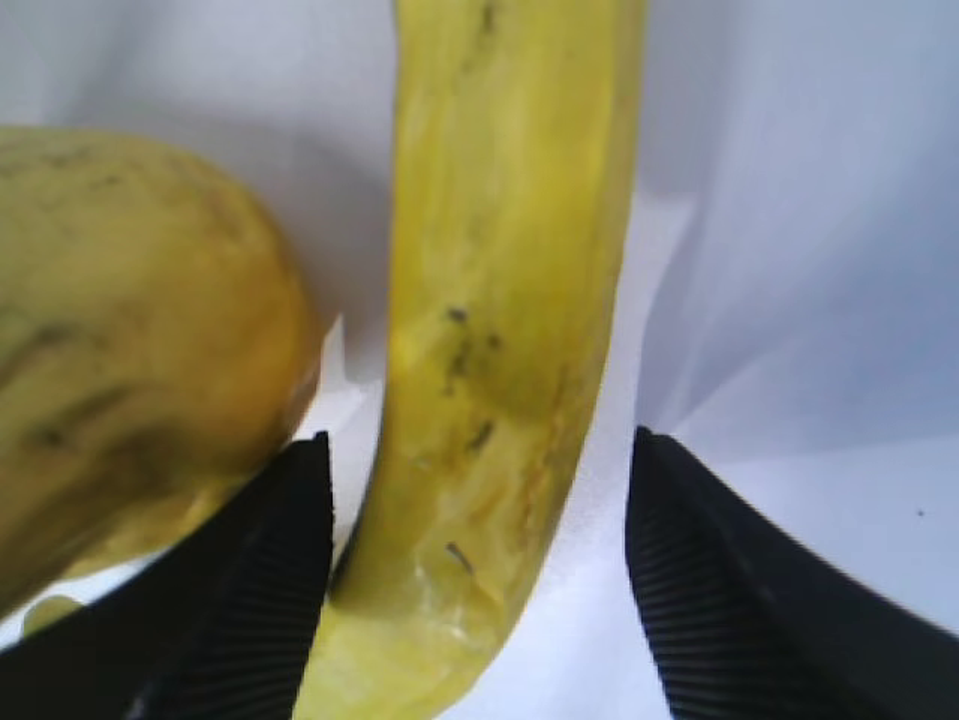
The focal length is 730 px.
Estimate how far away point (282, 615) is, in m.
0.095
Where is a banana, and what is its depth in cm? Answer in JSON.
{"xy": [517, 104], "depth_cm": 8.1}
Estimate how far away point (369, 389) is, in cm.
14.0
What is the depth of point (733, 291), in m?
0.123
